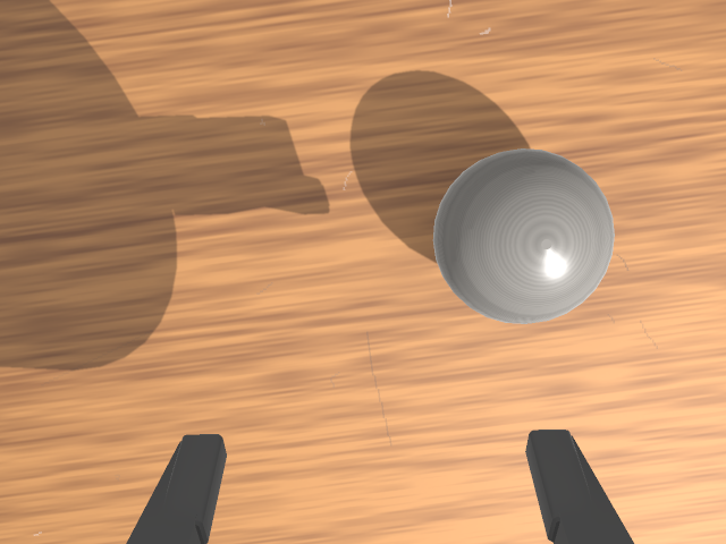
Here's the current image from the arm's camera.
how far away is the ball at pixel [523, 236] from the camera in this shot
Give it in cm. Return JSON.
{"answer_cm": 13.2}

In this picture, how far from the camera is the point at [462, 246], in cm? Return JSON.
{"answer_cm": 14.0}

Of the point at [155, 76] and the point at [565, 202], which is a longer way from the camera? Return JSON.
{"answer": "point at [155, 76]"}

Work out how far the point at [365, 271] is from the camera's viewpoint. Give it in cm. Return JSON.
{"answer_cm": 17.6}

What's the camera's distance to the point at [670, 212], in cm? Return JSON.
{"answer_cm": 17.4}

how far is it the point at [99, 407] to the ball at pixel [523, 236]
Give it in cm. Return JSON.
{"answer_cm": 13.0}

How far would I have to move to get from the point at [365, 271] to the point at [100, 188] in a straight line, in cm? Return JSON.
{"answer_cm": 7.7}

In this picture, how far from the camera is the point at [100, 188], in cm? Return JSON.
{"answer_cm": 17.3}

